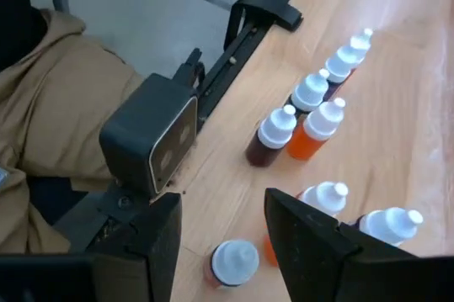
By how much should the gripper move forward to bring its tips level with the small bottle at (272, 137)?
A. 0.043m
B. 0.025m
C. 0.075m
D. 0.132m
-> A. 0.043m
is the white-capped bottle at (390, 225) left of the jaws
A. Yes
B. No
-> B. No
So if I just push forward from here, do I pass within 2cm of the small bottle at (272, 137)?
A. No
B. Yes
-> A. No
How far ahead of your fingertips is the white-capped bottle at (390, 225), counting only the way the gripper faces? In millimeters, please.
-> 6mm
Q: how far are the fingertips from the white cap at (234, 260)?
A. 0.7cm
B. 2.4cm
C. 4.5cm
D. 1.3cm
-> B. 2.4cm
